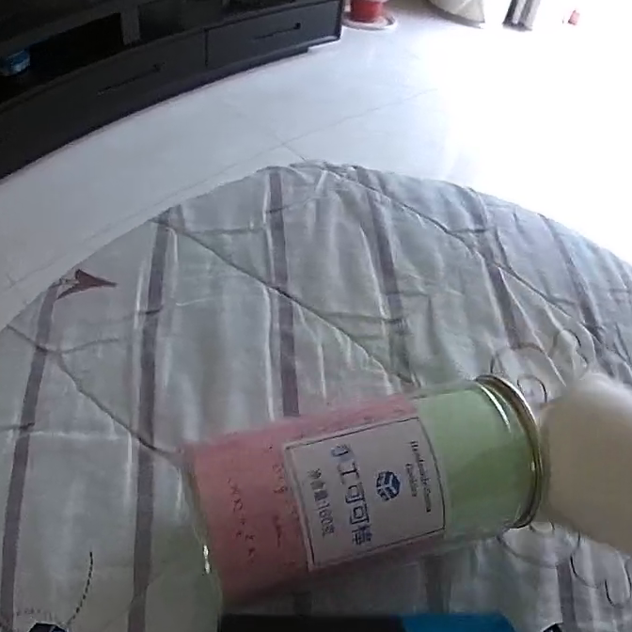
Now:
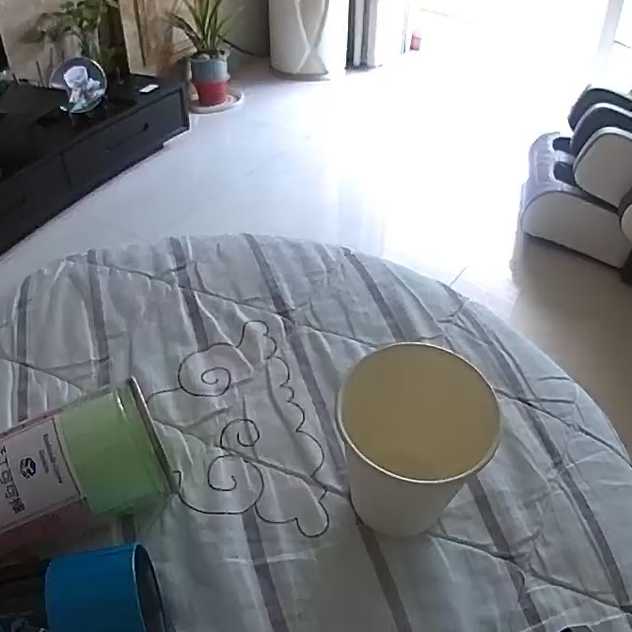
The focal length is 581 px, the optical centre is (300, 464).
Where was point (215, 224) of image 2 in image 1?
[360, 146]
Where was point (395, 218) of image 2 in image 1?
[536, 190]
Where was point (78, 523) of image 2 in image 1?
[410, 560]
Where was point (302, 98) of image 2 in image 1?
[456, 39]
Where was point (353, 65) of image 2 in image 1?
[511, 22]
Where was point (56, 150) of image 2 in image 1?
[202, 26]
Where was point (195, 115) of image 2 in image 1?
[345, 27]
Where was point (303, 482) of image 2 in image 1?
hidden
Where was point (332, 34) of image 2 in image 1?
out of view
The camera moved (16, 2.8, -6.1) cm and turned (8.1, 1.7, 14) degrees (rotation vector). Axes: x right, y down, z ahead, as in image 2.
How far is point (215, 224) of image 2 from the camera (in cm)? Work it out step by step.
Same point in image 1: (360, 146)
Lens distortion: too large to triangulate
Depth by eye ≈ 156.2 cm
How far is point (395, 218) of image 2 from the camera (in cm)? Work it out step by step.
Same point in image 1: (536, 190)
Lens distortion: too large to triangulate
Depth by eye ≈ 158.7 cm
